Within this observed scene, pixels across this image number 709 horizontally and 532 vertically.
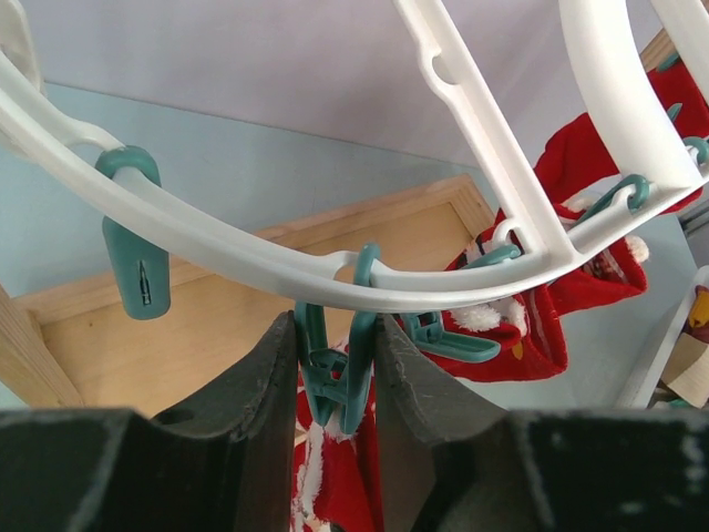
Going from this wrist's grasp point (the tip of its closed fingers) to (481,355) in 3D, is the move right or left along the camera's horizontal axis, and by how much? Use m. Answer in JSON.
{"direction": "right", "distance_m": 0.052}

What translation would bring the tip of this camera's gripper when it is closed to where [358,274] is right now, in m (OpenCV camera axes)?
(0.006, -0.016, -0.035)

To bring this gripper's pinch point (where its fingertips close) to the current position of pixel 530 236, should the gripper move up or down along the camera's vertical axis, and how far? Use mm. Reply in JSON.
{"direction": "up", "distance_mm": 27}

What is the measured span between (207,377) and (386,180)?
0.378 metres

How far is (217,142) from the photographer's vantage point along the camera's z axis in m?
0.641

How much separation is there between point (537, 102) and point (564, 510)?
70.8 centimetres

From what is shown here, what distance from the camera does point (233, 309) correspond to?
1.750 feet

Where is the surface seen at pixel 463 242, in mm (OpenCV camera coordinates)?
(155, -34, 682)

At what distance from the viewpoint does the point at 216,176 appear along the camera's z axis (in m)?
0.615

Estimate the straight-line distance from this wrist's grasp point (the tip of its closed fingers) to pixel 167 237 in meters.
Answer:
0.066

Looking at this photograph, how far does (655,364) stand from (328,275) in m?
0.581

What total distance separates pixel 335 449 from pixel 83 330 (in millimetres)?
407

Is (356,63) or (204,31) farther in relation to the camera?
(356,63)

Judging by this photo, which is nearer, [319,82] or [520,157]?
[520,157]

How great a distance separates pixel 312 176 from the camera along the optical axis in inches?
26.12

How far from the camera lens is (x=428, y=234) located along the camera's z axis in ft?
2.194

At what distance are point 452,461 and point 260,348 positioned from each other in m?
0.072

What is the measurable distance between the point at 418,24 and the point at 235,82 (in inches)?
20.48

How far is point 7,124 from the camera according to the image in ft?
0.296

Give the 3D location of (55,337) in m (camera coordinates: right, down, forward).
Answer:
(-0.297, 0.071, 0.461)

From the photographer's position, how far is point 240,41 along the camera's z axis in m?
0.557

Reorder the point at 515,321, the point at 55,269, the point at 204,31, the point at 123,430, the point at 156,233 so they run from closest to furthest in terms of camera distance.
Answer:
the point at 123,430, the point at 156,233, the point at 515,321, the point at 55,269, the point at 204,31

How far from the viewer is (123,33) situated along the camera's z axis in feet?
1.781

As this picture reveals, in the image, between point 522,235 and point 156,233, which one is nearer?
point 156,233

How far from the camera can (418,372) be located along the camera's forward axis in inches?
3.80

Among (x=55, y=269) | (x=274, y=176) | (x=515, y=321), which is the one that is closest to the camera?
(x=515, y=321)

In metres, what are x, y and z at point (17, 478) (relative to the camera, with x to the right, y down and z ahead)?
(-0.023, 0.014, 0.031)
